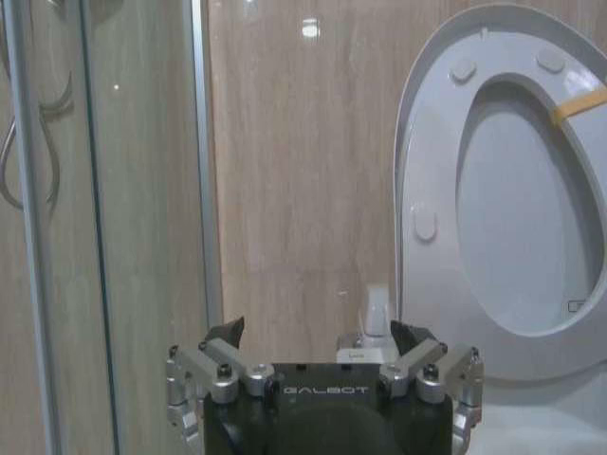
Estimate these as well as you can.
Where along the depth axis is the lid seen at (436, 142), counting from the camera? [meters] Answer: 0.491 m
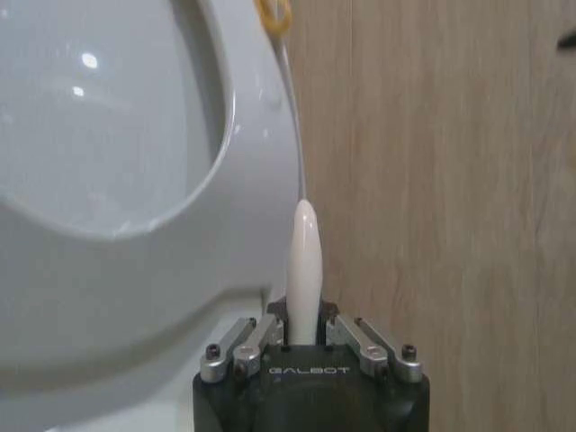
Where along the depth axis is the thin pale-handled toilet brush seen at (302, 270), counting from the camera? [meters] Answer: 0.173 m
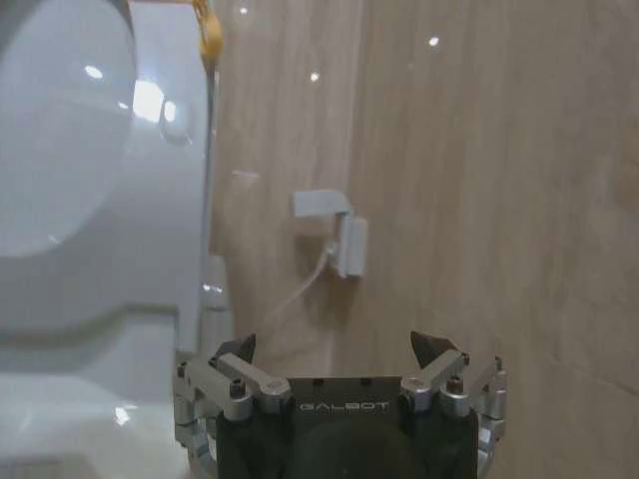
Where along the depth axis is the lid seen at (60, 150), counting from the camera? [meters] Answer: 0.404 m
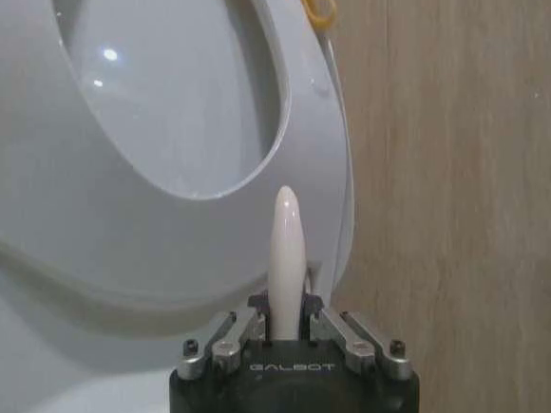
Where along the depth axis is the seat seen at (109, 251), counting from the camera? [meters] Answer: 0.218 m
